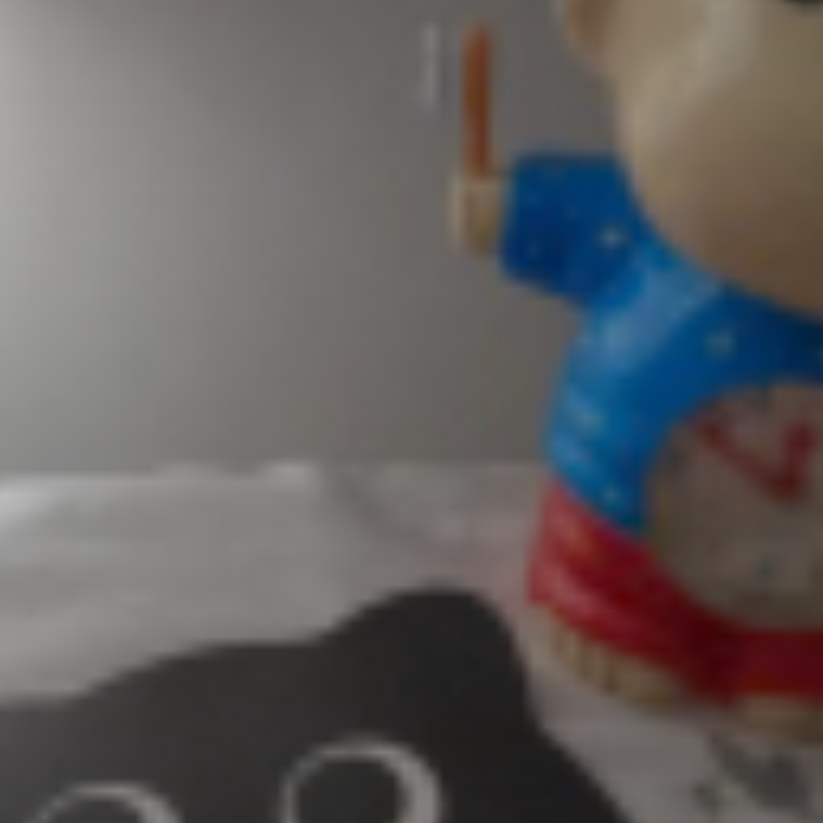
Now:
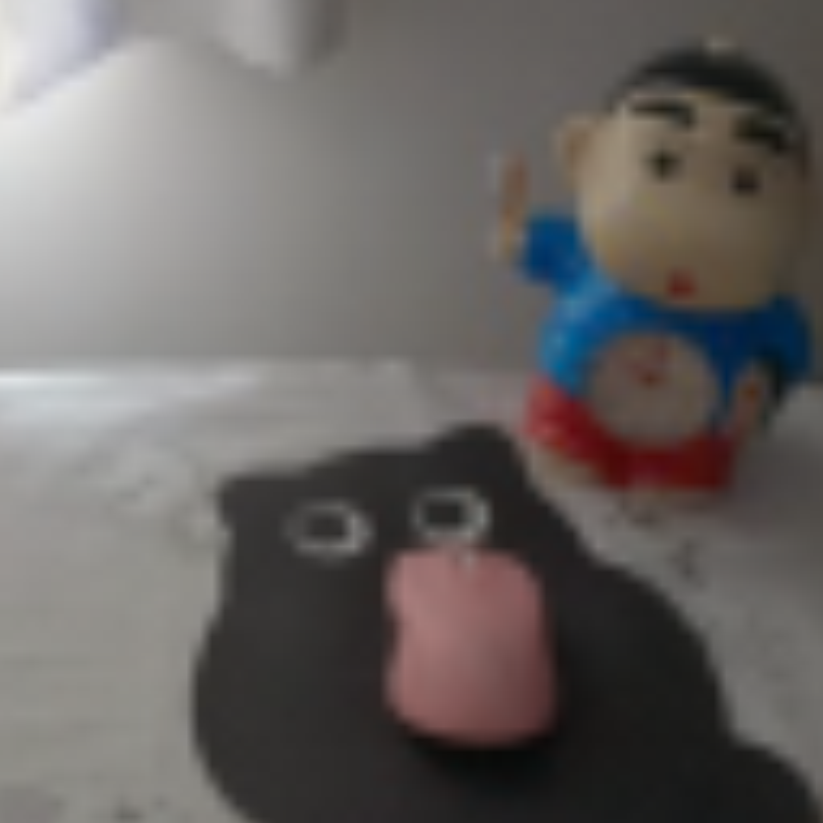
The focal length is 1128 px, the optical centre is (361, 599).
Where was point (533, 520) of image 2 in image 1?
[538, 813]
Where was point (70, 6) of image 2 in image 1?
out of view
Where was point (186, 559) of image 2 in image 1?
out of view
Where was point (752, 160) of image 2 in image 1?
out of view
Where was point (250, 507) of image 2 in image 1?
out of view
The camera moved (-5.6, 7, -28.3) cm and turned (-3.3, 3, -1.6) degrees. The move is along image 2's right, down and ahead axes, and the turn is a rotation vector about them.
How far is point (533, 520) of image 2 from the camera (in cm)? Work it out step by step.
In image 1: (538, 813)
Lens distortion: small
With the camera's turn undone = (538, 813) rotated by (3.3, -3, 1.6) degrees = (472, 749)
Shift in y = 749 - 520 = 229 px
Pixels from centre = 749 - 599 = 150 px
Depth = (focal length * move down - pixels from centre * move ahead) / shift = (1128 * 7 - 150 * (-28.3)) / 229 = (7896 - (-4245)) / 229 = 12141 / 229 = 53.0 cm
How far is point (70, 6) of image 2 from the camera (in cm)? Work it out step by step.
In image 1: out of view, so can't triangulate
Depth by eye: about 59.7 cm
